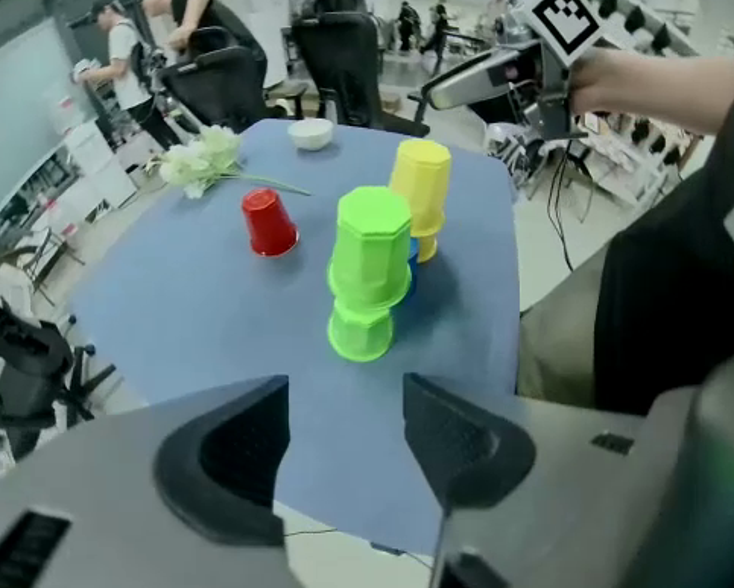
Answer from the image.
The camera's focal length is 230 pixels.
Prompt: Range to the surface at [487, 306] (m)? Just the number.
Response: 0.290

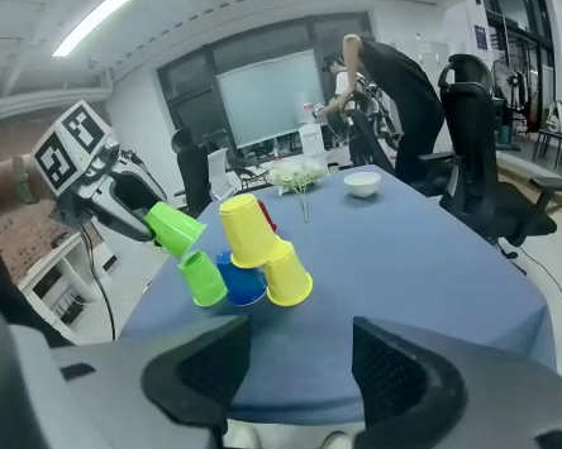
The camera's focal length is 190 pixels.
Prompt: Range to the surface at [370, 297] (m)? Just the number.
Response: 0.239

